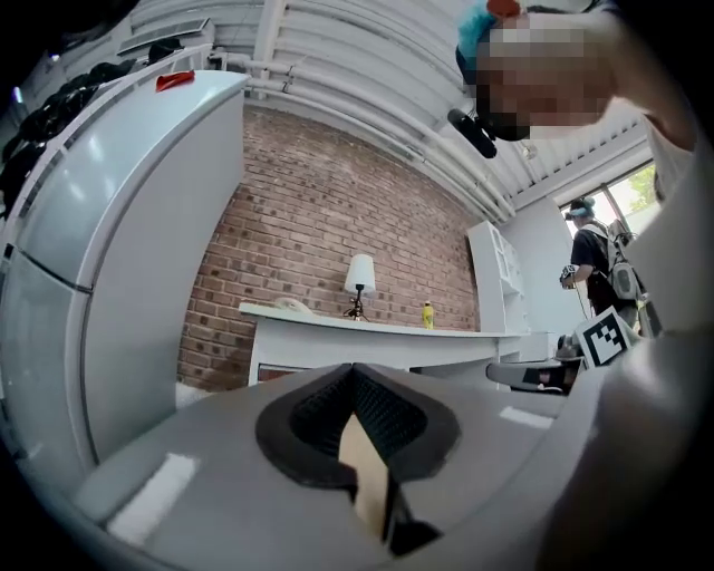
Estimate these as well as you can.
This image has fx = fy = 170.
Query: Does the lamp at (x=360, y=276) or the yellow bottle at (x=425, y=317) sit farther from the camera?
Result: The yellow bottle is further away.
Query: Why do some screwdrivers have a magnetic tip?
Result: A magnetic tip holds steel screws in place so they are easier to position and less likely to drop.
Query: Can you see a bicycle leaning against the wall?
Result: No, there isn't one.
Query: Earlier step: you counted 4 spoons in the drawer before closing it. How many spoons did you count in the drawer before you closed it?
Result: 4 spoons.
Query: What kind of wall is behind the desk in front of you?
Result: A brick wall.
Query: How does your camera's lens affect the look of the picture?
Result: It is a very wide fisheye view, with curved lines and dark corners.
